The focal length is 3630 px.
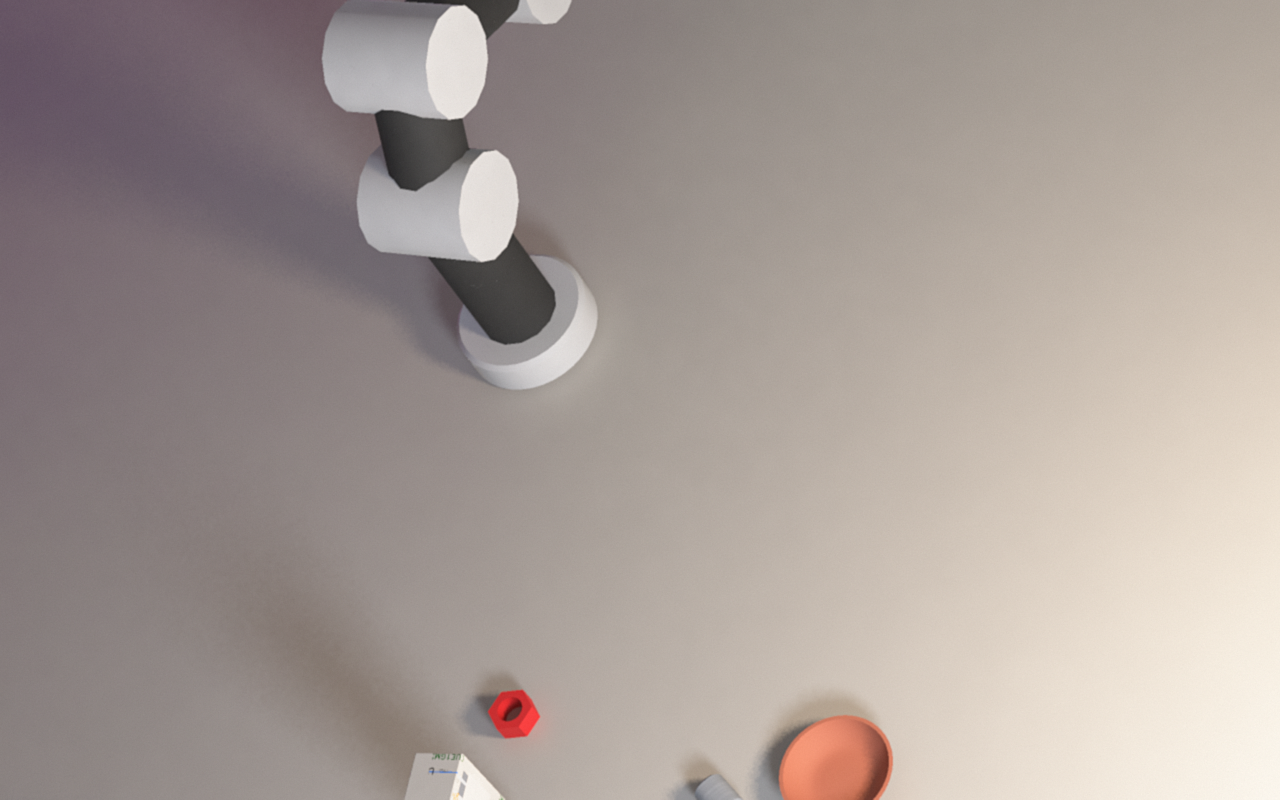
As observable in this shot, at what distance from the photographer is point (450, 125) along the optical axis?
2.790 meters

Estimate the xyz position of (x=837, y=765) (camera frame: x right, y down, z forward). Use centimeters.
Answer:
(14.5, 26.8, 266.5)

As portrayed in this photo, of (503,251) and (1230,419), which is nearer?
(1230,419)

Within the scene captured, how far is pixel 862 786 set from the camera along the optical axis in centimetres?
264.8

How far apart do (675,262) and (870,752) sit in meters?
0.510

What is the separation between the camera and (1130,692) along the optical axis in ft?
8.563

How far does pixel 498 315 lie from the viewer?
2918 millimetres

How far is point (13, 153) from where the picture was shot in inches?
131.69

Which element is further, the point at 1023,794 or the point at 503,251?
the point at 503,251

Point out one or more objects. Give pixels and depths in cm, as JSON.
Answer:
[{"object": "bowl", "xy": [837, 761], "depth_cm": 266.7}]

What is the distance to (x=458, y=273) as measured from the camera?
2871 mm

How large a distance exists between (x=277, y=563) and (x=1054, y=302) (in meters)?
0.671

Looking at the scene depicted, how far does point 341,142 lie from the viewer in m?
3.194

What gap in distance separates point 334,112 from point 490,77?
151 millimetres

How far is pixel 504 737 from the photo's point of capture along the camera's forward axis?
2.792 meters

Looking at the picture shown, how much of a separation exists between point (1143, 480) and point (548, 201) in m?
0.625

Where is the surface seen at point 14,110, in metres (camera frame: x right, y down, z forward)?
(-0.581, -0.269, 3.375)

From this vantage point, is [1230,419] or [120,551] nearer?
[1230,419]
